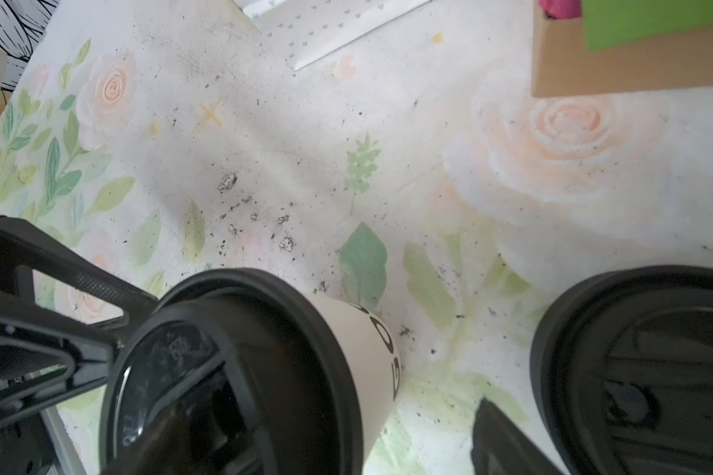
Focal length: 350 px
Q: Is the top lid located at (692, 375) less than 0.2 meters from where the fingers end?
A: Yep
